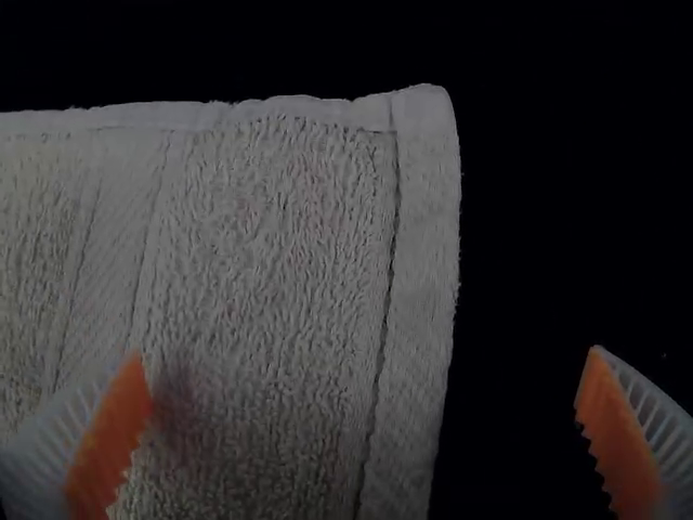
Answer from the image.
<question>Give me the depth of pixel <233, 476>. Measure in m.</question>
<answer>0.120</answer>
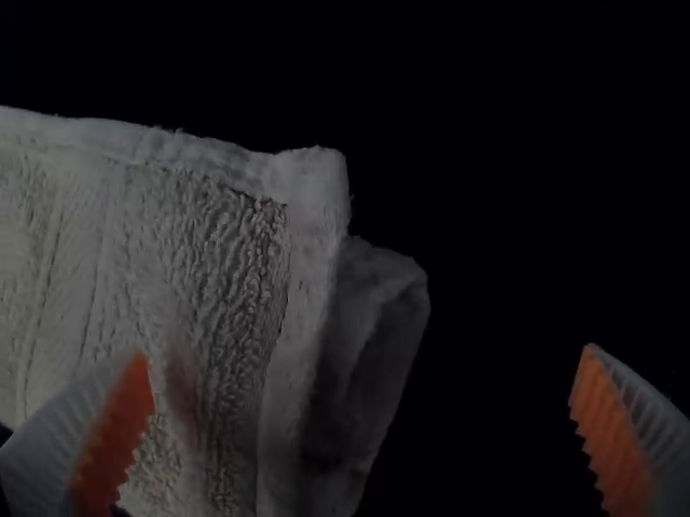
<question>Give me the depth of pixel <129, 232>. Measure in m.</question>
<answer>0.146</answer>
